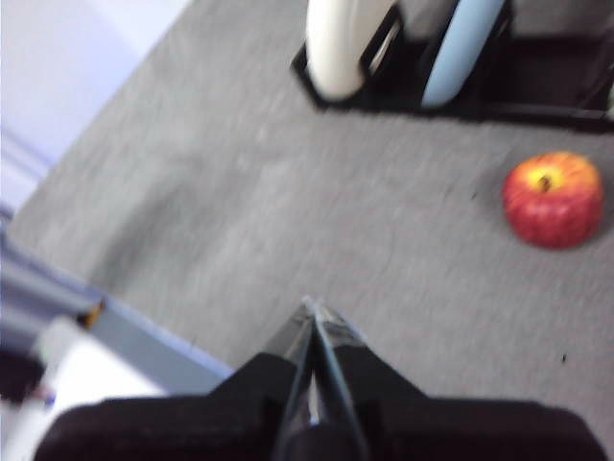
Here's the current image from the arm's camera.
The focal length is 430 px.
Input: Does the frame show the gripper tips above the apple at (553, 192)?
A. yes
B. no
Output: B.
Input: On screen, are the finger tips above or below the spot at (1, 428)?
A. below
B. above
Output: B.
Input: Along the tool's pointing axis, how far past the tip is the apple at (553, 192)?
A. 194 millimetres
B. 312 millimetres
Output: A.
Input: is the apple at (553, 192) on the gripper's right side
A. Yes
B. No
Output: A.
